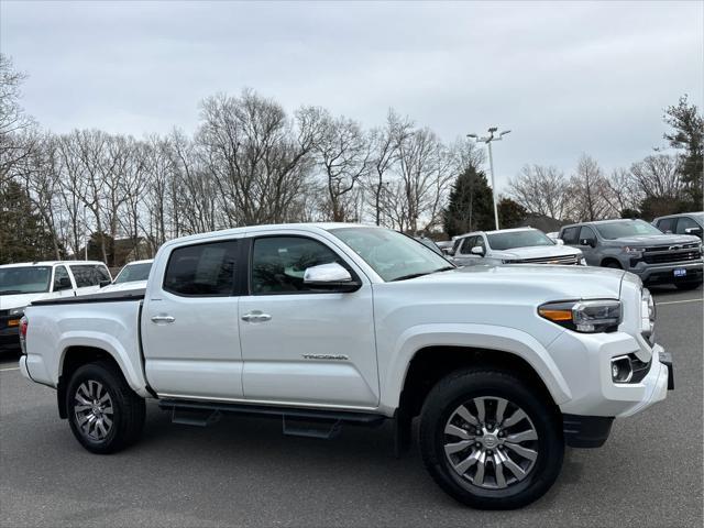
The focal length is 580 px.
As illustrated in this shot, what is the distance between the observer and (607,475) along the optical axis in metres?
3.88

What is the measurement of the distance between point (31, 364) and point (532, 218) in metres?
76.6

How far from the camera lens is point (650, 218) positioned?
182 feet

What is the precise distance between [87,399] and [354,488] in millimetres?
2712

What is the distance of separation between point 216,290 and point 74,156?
65348mm

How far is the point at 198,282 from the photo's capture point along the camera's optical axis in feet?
15.4

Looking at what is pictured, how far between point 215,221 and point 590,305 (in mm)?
61982

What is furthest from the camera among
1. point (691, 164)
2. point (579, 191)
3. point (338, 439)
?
point (579, 191)

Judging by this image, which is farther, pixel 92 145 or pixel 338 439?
pixel 92 145

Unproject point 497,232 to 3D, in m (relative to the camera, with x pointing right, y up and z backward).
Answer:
(3.70, 0.80, -14.60)

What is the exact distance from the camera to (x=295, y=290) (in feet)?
13.7

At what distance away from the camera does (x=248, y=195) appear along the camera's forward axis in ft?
190

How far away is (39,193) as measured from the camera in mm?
55312

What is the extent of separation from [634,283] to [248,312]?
2668 millimetres

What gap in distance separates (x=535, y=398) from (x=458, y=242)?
13.6 metres

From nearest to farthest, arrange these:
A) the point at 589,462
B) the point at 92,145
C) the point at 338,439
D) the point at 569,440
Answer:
1. the point at 569,440
2. the point at 589,462
3. the point at 338,439
4. the point at 92,145

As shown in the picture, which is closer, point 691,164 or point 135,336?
point 135,336

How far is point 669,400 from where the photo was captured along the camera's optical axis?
5.38 metres

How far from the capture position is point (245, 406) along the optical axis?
4.40 m

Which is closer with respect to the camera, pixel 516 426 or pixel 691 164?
pixel 516 426

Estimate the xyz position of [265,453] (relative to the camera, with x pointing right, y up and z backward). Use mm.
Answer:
(-731, -1606, -4867)

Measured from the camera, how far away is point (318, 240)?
424cm

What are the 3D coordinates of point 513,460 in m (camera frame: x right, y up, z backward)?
(0.98, -1.20, -3.51)
